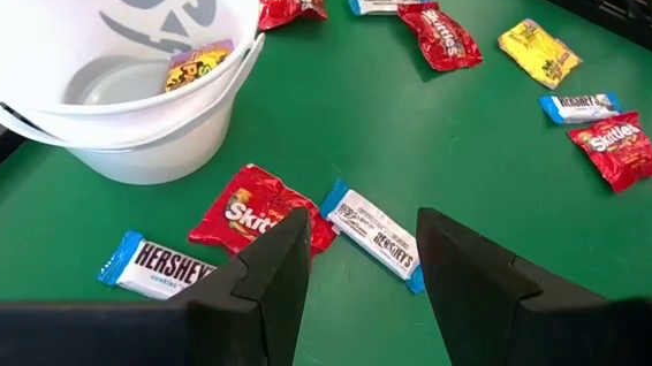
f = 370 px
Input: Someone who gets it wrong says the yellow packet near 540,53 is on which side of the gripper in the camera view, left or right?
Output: Left.
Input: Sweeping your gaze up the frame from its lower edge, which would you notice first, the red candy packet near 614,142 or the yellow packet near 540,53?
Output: The red candy packet.
